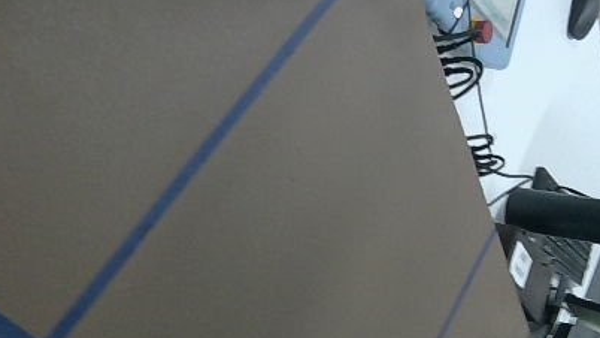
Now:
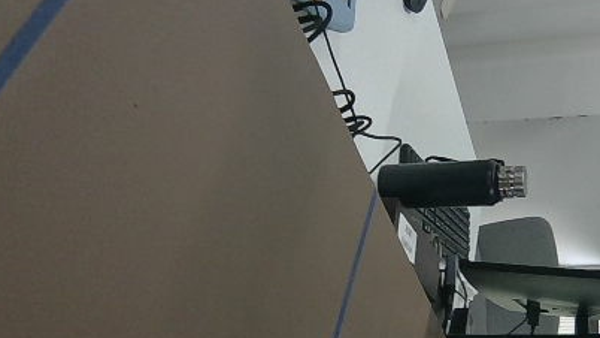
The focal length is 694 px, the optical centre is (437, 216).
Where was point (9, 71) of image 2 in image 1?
[201, 164]
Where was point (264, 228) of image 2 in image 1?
[381, 270]
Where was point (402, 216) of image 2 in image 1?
[519, 244]
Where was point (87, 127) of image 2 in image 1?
[250, 201]
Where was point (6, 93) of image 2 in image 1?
[196, 181]
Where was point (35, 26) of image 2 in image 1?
[224, 126]
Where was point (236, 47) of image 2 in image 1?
[385, 118]
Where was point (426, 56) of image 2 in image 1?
[580, 78]
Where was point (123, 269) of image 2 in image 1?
[259, 309]
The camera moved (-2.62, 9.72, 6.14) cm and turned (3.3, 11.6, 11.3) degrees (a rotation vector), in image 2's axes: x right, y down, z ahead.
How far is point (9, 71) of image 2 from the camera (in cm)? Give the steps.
Match in image 1: (201, 164)
Lens distortion: small
Without the rotation = (201, 164) rotated by (-3.3, -11.6, -11.3) degrees = (29, 267)
Shift in y = 267 - 71 = 196 px
Pixels from centre = 267 - 216 = 51 px
Depth = (focal length * move down - pixels from centre * move ahead) / shift = (694 * 9.72 - 51 * 6.14) / 196 = (6745.68 - 313.14) / 196 = 6432.54 / 196 = 32.8 cm
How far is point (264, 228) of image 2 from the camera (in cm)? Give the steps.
Match in image 1: (381, 270)
Lens distortion: small
Without the rotation = (381, 270) rotated by (-3.3, -11.6, -11.3) degrees = (252, 338)
Shift in y = 338 - 228 = 110 px
Pixels from centre = 338 - 216 = 122 px
Depth = (focal length * move down - pixels from centre * move ahead) / shift = (694 * 9.72 - 122 * 6.14) / 110 = (6745.68 - 749.08) / 110 = 5996.6 / 110 = 54.5 cm
